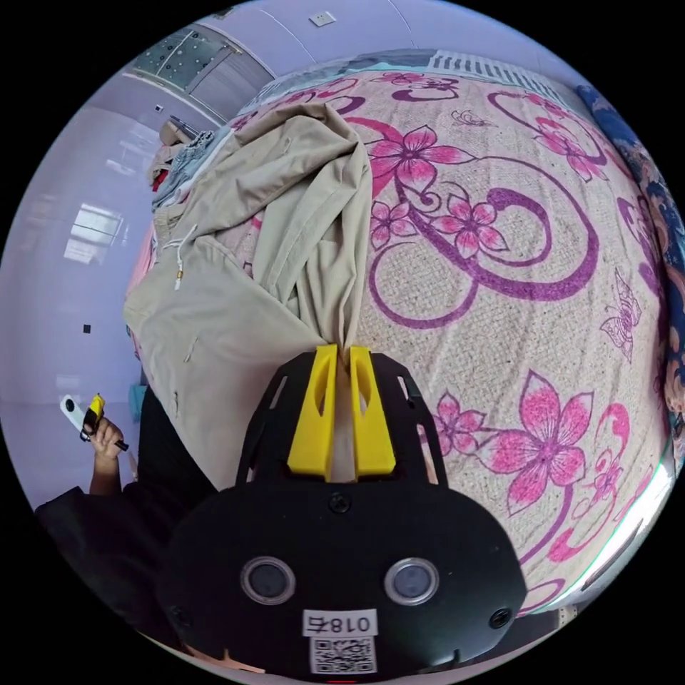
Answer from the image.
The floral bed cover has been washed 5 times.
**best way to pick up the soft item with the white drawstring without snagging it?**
Pinch a thick fold of the fabric away from the drawstring and lift slowly.

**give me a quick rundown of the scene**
A black gripper with yellow fingers is over a bed with a pink and purple floral cover. A beige garment is spread on the left side of the bed, with more clothes piled beyond it. The walls are pale purple, and a person's hand is holding a yellow and black device at the left.

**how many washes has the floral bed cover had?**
The floral bed cover has been washed 5 times.

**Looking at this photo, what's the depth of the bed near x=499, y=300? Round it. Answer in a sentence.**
Relative to the camera, the bed near x=499, y=300 sits at a depth of 14 centimetres.

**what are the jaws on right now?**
The yellow jaws are at the edge of the beige garment, with some of its fabric between them.

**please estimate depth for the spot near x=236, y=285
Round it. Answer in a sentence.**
Looking through the camera, the spot near x=236, y=285 is about 24 centimetres away.

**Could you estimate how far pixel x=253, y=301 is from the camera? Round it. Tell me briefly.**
The distance between the lens and pixel x=253, y=301 is 22 centimetres.

